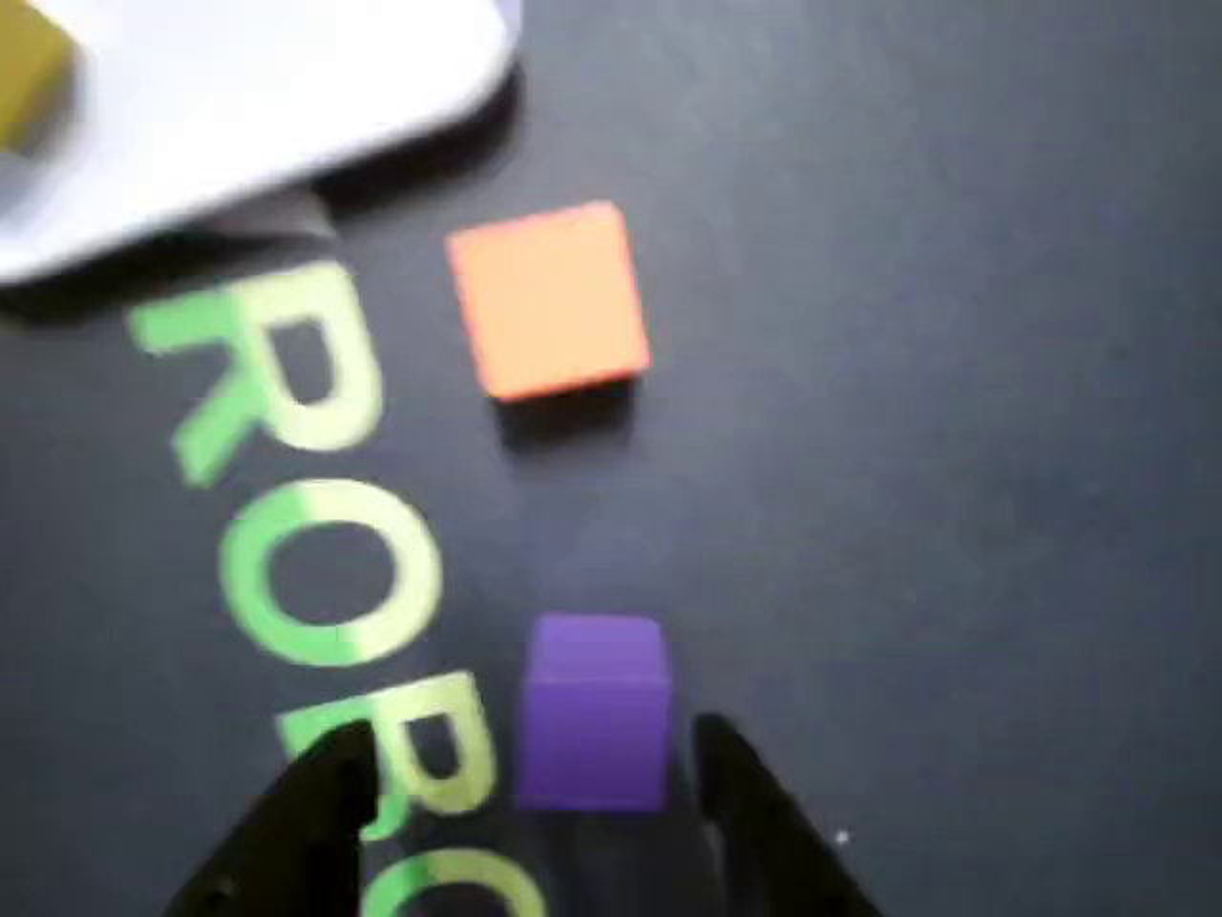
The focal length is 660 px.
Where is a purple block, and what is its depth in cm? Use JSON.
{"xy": [596, 696], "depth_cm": 10.6}
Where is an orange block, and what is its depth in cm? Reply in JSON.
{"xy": [548, 295], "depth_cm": 10.0}
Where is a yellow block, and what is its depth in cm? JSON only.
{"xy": [35, 48], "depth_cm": 10.1}
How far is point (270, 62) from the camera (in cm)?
10.8
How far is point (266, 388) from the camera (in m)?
0.124
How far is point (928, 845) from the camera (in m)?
0.153
